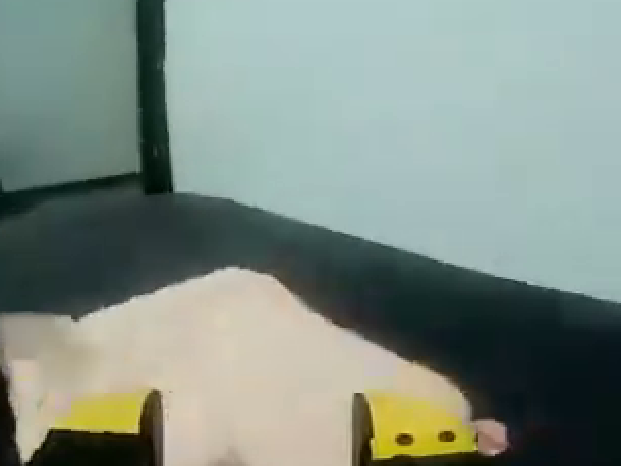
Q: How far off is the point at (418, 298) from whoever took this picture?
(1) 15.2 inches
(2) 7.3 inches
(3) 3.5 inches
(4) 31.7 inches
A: 1
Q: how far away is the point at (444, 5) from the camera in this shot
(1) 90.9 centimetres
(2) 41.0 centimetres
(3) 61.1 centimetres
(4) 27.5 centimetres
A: 2
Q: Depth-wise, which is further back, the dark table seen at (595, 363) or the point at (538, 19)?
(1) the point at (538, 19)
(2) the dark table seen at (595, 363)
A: 1
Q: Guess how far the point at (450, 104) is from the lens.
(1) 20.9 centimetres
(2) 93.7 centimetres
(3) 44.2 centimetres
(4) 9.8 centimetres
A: 3
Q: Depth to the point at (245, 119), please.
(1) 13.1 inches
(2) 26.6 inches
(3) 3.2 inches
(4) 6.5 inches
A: 2
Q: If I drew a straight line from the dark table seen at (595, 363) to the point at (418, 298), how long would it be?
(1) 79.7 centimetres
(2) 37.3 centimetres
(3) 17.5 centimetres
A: 3
